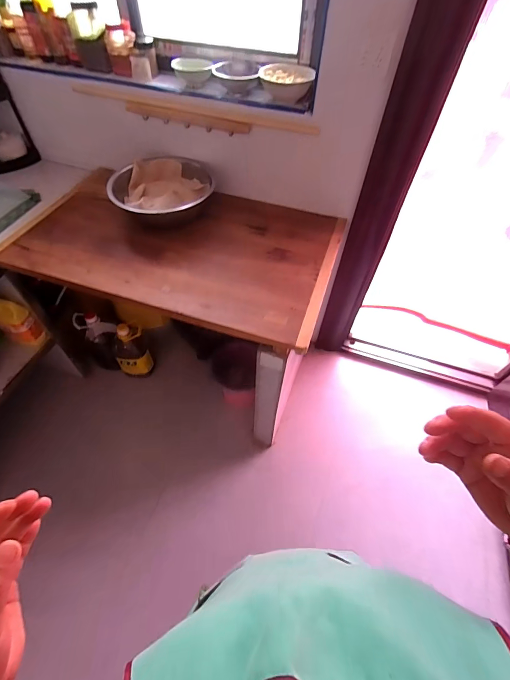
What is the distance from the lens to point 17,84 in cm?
123.9

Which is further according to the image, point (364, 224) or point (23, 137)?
point (23, 137)

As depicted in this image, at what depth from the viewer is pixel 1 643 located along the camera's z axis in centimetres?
22.7

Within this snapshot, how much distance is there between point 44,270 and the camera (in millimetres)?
970

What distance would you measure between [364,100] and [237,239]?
1.619 ft

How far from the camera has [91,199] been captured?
1.23 m

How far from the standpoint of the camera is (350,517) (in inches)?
50.17

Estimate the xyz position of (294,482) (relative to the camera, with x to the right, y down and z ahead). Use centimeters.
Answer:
(16.3, 58.9, 135.8)

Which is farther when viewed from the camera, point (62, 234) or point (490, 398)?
point (490, 398)

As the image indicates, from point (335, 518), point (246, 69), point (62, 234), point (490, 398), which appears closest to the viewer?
point (246, 69)

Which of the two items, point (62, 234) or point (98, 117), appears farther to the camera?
point (98, 117)

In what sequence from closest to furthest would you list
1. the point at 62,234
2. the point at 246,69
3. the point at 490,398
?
the point at 246,69 → the point at 62,234 → the point at 490,398

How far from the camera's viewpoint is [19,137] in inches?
52.55

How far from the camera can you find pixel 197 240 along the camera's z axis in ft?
3.30

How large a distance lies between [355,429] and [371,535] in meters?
0.39

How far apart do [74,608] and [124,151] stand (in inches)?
75.15

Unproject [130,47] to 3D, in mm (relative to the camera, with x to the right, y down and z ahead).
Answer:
(-392, -920, 1034)

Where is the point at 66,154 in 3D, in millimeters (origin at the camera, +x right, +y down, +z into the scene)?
(-805, -794, 1405)

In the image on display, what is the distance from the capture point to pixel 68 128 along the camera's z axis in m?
1.36

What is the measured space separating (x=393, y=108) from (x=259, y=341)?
701mm

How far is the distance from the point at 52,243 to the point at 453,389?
5.893ft

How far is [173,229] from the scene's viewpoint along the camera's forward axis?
3.318 ft

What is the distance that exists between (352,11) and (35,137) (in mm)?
1270
